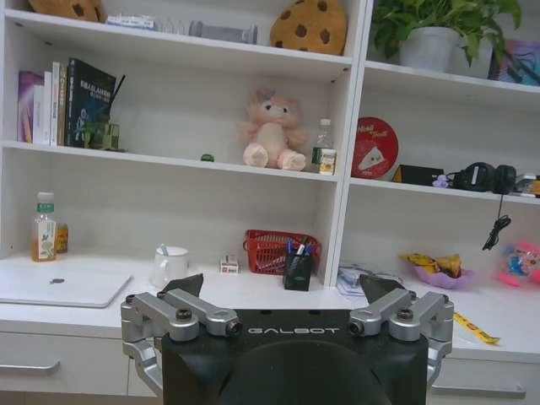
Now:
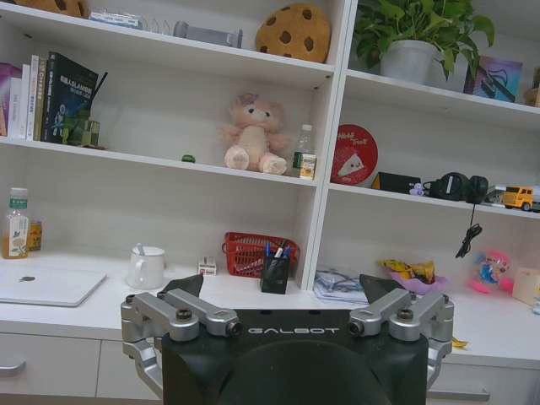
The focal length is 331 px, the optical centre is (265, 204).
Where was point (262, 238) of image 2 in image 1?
[283, 235]
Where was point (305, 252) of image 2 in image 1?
[327, 248]
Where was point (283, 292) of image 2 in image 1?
[306, 289]
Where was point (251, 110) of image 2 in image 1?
[268, 107]
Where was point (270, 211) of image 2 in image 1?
[290, 207]
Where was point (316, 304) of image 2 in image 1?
[340, 300]
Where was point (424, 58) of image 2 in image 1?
[446, 45]
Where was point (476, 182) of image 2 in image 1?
[503, 172]
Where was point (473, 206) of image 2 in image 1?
[501, 196]
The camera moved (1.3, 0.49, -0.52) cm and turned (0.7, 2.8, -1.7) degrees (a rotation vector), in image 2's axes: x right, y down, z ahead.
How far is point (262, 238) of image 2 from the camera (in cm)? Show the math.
Same point in image 1: (283, 235)
Lens distortion: small
Without the rotation = (283, 235) rotated by (-0.7, -2.8, 1.7) degrees = (266, 239)
Parallax in x = 266 - 262 = 4 px, too small to triangulate
Depth by eye ≈ 123.6 cm
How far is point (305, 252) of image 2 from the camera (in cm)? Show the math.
Same point in image 1: (327, 248)
Lens distortion: small
Without the rotation = (327, 248) rotated by (-0.7, -2.8, 1.7) degrees = (309, 253)
Parallax in x = 309 - 305 = 4 px, too small to triangulate
Depth by eye ≈ 104.1 cm
